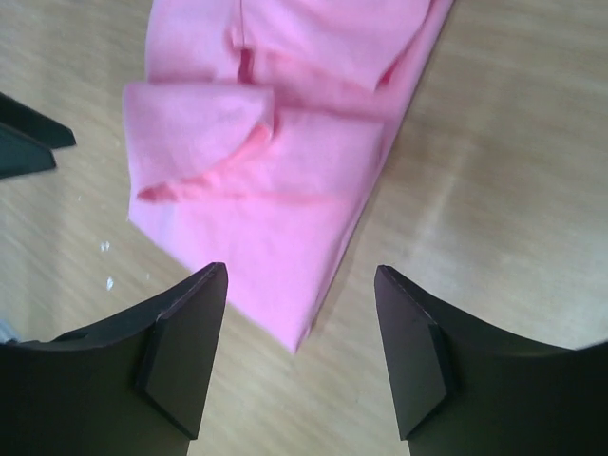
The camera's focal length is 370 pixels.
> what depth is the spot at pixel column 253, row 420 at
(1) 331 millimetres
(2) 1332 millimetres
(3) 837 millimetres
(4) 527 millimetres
(1)
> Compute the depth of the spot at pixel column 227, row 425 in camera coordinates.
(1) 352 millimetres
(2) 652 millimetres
(1)
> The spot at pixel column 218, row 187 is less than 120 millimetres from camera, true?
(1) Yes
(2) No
(2)
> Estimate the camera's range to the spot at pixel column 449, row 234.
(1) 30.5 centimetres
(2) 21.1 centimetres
(2)
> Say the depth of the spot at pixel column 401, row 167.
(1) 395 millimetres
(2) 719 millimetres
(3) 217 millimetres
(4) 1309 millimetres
(3)
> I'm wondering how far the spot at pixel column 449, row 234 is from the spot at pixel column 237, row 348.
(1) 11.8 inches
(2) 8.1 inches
(2)
